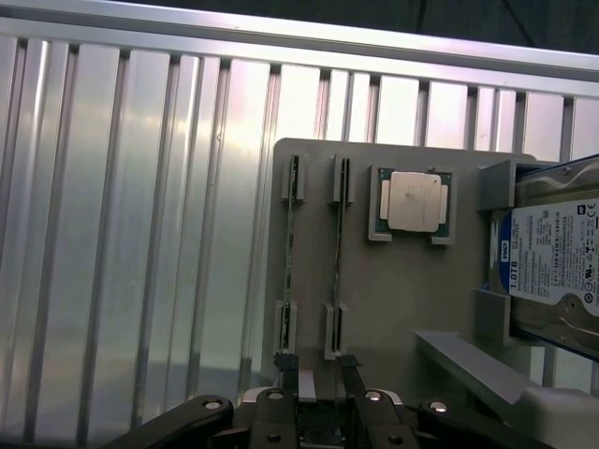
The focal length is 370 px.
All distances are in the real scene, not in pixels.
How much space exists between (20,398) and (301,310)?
22.6cm

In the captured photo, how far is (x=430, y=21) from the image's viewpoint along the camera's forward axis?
1.188m

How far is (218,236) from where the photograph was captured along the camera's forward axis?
286 mm

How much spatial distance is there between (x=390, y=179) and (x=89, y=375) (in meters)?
0.274

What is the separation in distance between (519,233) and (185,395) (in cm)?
26.8

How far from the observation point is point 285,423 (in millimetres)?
92

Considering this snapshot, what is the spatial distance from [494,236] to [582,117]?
132mm

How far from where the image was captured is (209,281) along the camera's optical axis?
28.5 cm

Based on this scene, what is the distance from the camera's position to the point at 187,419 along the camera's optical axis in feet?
0.298

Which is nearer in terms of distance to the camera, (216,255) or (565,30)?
(216,255)

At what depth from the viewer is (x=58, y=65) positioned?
0.287m

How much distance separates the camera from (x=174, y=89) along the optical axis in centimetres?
29.0

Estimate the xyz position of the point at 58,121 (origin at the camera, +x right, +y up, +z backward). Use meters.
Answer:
(-0.188, 0.085, -0.286)

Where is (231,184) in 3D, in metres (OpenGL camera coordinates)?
(-0.052, 0.034, -0.288)

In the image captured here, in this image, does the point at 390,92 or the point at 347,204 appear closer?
the point at 347,204

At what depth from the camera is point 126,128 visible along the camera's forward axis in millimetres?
287

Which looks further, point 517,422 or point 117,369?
point 117,369

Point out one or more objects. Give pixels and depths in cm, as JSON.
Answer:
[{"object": "hard drive", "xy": [552, 267], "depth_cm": 21.0}]
